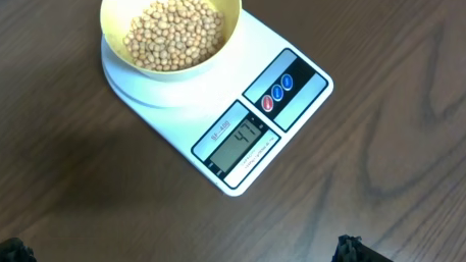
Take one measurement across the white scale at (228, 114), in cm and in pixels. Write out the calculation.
Physical size ≈ 15.1 cm
Opposite edges: (158, 132), (257, 21)
Apparent size = sqrt((257 - 158)^2 + (132 - 21)^2) = 149 px
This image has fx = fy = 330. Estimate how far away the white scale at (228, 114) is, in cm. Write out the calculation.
Depth = focal length * physical size / apparent size = 330 * 15.1 / 149 = 33.4 cm
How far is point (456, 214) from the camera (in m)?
0.292
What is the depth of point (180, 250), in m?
0.306
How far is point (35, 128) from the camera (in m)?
0.352
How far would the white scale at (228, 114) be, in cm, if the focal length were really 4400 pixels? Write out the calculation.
Depth = focal length * physical size / apparent size = 4400 * 15.1 / 149 = 445.9 cm
